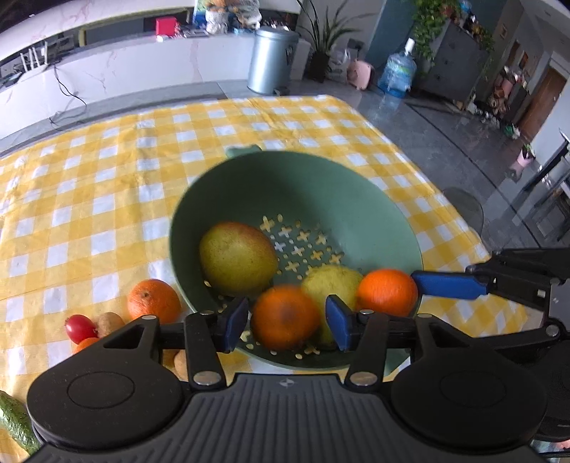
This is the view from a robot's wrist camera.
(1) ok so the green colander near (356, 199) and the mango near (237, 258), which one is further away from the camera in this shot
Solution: green colander
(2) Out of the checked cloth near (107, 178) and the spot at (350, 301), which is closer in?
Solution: spot at (350, 301)
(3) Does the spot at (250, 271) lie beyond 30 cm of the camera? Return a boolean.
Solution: false
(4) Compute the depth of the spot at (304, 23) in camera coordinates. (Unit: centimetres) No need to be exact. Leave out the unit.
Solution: 147
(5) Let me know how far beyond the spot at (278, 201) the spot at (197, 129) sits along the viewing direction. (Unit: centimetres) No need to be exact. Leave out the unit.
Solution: 10
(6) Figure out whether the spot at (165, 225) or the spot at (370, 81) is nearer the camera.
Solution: spot at (165, 225)
